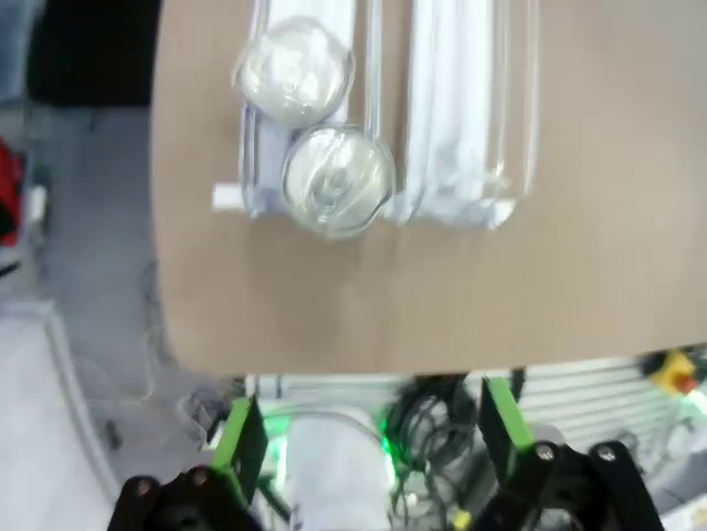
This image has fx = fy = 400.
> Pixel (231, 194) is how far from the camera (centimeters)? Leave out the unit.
29.9
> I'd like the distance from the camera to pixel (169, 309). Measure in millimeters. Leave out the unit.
326
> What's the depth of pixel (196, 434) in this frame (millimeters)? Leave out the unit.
1452
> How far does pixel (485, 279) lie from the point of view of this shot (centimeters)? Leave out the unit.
35.2
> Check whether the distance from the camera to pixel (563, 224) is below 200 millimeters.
nope
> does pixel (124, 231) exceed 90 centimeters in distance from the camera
yep
